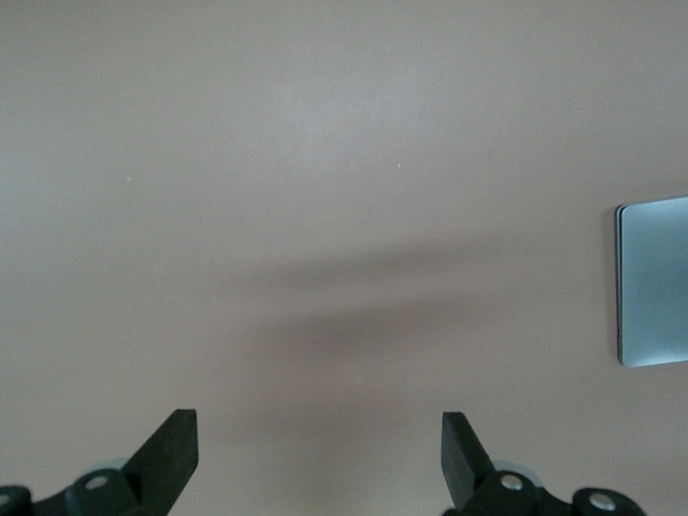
Measured from the camera, the point at (37, 132) is 49.6 centimetres away.
The scene depth at the laptop located at (655, 282) is 50.9 centimetres.
Measured point to point, the laptop located at (655, 282) and the point at (614, 396) are 15.9 centimetres apart.
The estimated depth of the point at (75, 485) from the camera is 10.4 centimetres.
The image puts the point at (512, 289) at a depth of 52.1 centimetres.
The distance between the lens and the point at (614, 396) is 54.6 centimetres.
